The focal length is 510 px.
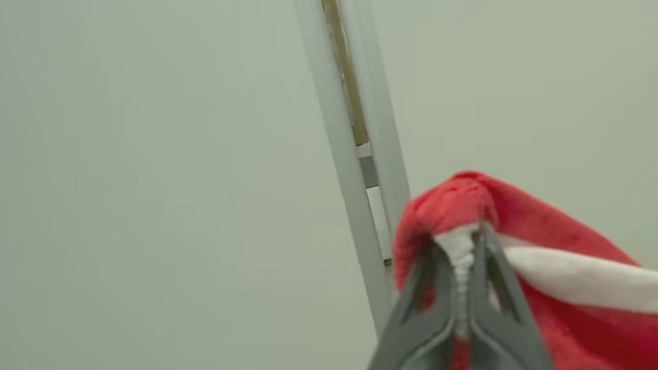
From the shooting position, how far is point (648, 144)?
0.714 metres

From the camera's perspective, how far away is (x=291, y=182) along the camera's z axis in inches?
25.31

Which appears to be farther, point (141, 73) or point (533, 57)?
point (533, 57)

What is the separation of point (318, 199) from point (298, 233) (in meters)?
0.049

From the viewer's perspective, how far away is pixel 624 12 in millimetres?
698

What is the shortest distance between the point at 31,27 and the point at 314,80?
28.2cm

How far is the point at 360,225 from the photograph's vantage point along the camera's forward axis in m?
0.660

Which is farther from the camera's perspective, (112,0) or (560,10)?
(560,10)

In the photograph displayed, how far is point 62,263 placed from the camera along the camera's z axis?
0.607 m

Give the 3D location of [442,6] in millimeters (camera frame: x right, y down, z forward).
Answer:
(145, -230, 655)

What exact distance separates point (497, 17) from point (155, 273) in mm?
531

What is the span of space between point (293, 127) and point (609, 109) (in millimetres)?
459

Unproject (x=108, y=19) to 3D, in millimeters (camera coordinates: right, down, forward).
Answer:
(-221, -170, 592)

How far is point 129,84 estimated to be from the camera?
602mm

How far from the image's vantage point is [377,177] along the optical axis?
2.159 feet

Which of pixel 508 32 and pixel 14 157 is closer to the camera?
pixel 14 157

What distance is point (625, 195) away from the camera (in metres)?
0.709

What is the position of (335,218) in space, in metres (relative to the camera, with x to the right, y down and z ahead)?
(0.009, 0.042, 0.655)

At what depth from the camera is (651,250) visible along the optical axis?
718mm

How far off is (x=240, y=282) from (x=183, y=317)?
7.4 cm

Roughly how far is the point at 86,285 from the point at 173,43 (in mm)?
280
